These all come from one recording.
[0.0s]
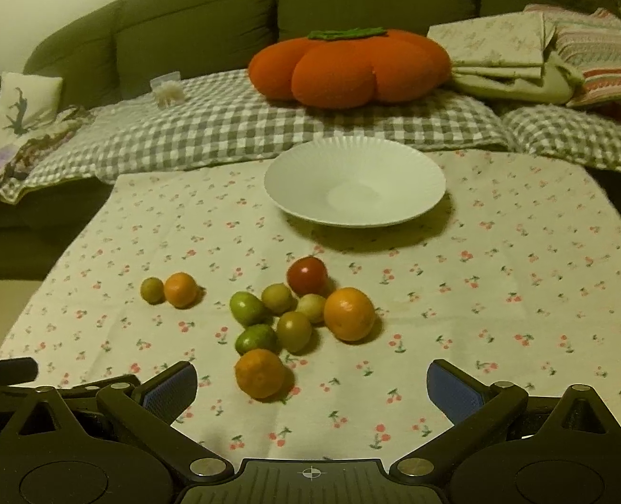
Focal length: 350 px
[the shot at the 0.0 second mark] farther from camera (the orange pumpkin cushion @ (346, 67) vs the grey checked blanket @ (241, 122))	grey checked blanket
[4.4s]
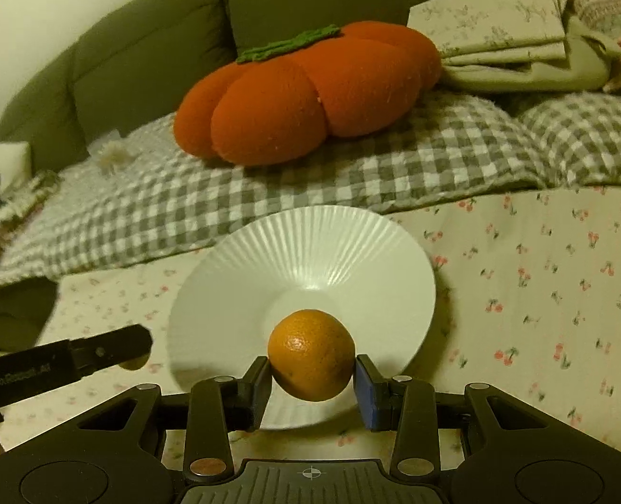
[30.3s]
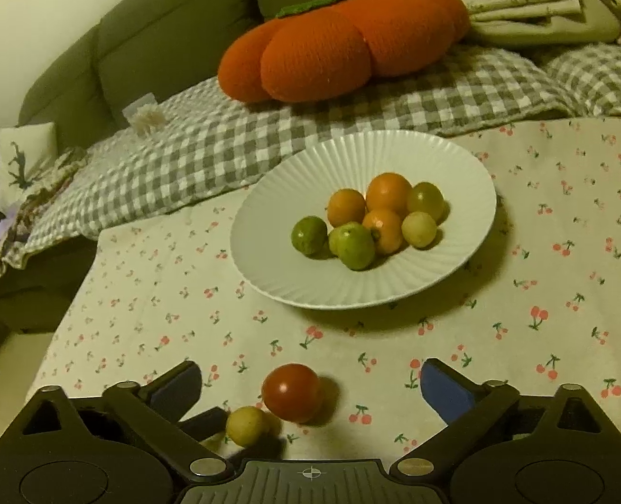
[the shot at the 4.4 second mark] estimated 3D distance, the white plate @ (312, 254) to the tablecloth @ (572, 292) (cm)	23.4
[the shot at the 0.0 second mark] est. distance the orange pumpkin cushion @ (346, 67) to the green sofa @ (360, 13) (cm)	54.8
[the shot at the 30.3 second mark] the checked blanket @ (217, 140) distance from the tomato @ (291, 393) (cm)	36.6
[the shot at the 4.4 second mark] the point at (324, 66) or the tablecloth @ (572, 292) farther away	point at (324, 66)
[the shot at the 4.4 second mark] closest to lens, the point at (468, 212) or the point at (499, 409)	point at (499, 409)
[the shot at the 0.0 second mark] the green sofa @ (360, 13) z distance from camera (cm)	84.0
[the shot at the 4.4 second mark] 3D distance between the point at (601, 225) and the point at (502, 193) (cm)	10.9
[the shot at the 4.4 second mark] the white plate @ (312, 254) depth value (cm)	32.7
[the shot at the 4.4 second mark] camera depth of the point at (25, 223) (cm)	72.8
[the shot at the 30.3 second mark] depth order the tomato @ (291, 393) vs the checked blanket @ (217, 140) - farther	checked blanket
